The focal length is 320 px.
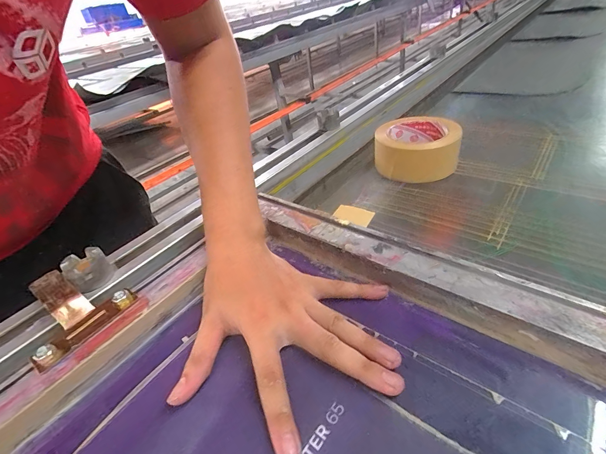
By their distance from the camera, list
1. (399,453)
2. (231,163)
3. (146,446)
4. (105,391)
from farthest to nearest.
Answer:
(231,163)
(105,391)
(146,446)
(399,453)

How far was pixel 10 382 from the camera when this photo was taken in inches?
9.48

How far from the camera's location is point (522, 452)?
18.1cm

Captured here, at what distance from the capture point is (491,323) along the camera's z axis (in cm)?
23.4

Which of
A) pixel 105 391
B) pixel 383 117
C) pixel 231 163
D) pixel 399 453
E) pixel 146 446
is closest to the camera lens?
pixel 399 453

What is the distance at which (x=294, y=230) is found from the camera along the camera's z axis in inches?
13.35

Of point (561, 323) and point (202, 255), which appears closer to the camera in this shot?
point (561, 323)

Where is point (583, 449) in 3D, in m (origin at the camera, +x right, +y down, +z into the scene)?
(0.155, 0.123, 0.175)

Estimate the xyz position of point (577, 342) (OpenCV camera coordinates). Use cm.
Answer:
(17.3, 7.3, 20.0)

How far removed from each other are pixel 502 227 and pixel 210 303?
0.984ft

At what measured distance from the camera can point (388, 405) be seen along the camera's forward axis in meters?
0.210

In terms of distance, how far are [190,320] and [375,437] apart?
188 millimetres

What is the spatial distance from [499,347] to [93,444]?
0.967ft

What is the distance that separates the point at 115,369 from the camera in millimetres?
262

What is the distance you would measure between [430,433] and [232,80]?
352 mm

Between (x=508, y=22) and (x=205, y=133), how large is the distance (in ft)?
4.340

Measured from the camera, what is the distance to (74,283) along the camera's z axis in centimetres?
29.1

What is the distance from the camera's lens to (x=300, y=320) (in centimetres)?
25.2

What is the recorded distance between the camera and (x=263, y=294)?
261mm

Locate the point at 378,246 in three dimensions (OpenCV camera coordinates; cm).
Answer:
(7.1, 1.9, 29.9)

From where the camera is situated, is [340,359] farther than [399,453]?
Yes

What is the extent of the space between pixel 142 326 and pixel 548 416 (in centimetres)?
29.8

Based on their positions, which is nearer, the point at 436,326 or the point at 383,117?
the point at 436,326
